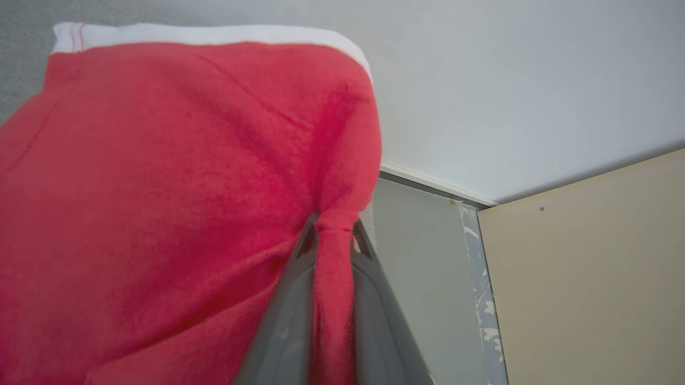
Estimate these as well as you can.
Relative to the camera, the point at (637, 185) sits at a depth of 46.6 centimeters.
